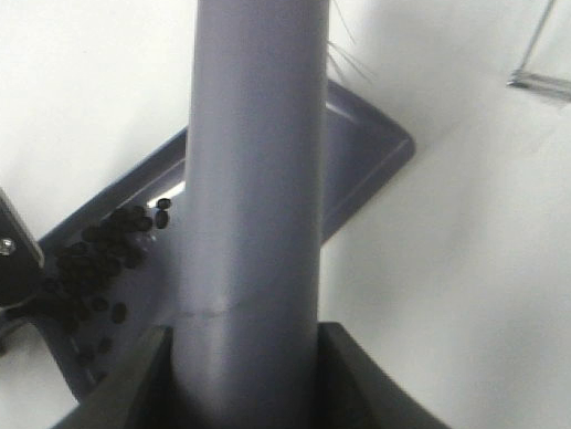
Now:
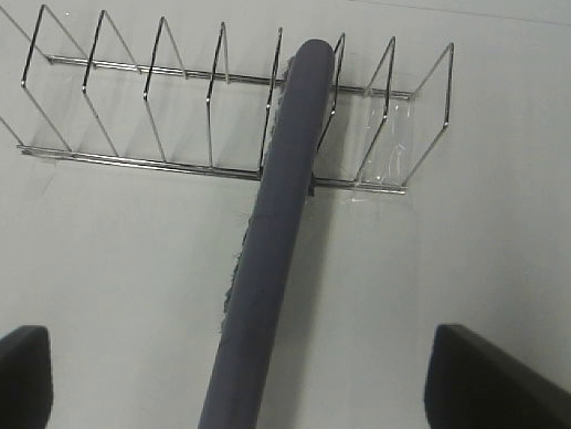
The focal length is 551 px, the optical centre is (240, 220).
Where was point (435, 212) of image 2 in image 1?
out of view
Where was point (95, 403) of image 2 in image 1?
out of view
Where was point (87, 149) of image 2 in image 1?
out of view
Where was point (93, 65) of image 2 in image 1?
out of view
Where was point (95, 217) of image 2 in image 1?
out of view
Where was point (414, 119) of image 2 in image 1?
out of view
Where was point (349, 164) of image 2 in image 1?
out of view
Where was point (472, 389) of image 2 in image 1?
on the gripper
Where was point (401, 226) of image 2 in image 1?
out of view
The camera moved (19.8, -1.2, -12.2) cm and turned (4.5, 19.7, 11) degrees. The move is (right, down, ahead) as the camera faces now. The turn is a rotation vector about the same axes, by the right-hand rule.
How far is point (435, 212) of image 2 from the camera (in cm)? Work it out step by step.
Match in image 1: out of view, so can't triangulate
Estimated depth ≈ 42.1 cm
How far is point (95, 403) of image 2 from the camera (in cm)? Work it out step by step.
Match in image 1: out of view, so can't triangulate
Estimated depth ≈ 38.8 cm
